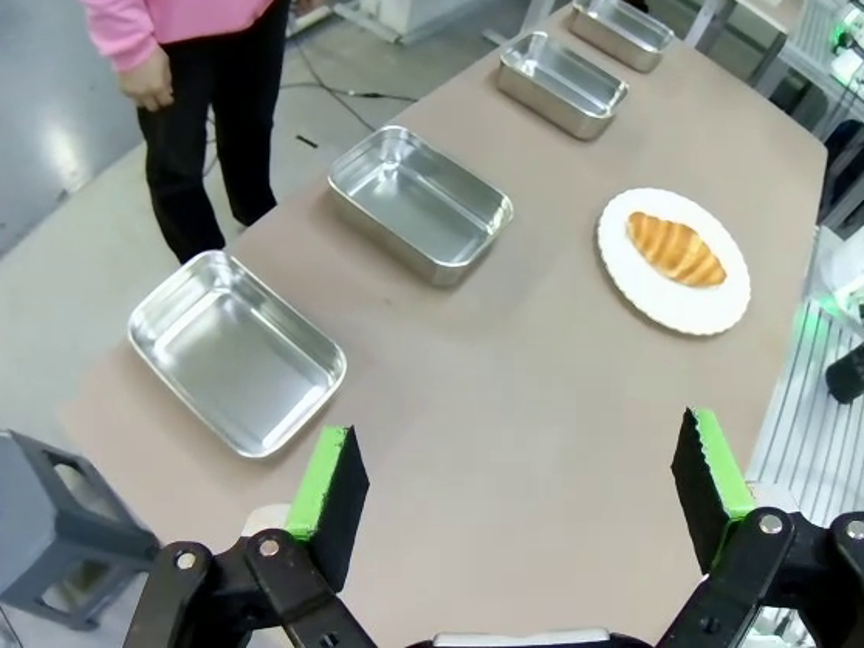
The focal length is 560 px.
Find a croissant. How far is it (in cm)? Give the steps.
Pixel: (671, 245)
Edges: (637, 212), (710, 286)
Size in the image = √((710 - 637)² + (286 - 212)²) = 104 px
Real size ≈ 13.5 cm
Depth = focal length × real size / size in the image = 560 × 13.5 / 104 = 72.7 cm
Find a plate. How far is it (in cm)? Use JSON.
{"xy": [691, 310], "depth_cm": 65.7}
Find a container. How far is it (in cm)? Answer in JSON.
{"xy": [417, 202], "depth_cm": 64.4}
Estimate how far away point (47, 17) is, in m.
1.823
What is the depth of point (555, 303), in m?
0.626
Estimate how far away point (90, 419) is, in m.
0.416
